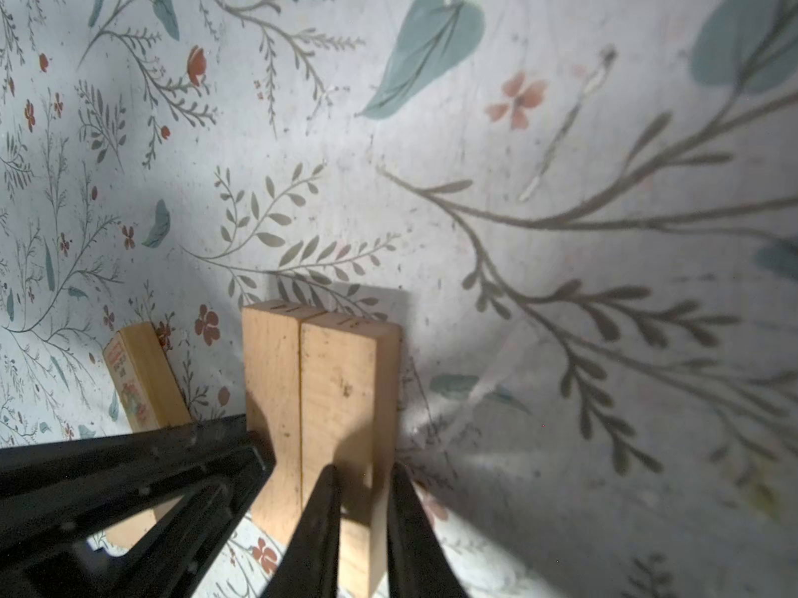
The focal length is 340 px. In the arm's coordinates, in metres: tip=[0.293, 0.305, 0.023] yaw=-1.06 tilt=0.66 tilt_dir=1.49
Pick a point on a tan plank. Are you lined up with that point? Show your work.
Tan plank: pixel (349, 347)
Where the gripper would land if lowered straight down: (361, 483)
Error right in the picture ≈ 0.000 m
Error up in the picture ≈ 0.038 m
Picture right, in the arm's axes = (cos(yaw), sin(yaw)) = (cos(-1.06), sin(-1.06)) = (0.489, -0.872)
Picture up, in the arm's axes = (-sin(yaw), cos(yaw)) = (0.872, 0.489)
Move = error right × picture right + error up × picture up = 0.000 × (0.489, -0.872) + 0.038 × (0.872, 0.489) = (0.033, 0.019) m
Goal = tip + move = (0.293, 0.305) + (0.033, 0.019) = (0.326, 0.324) m
Distance to move = √(0.033² + 0.019²) = 0.038 m
Lined up (within 0.02 m)? 0.038 ≥ 0.02, so no
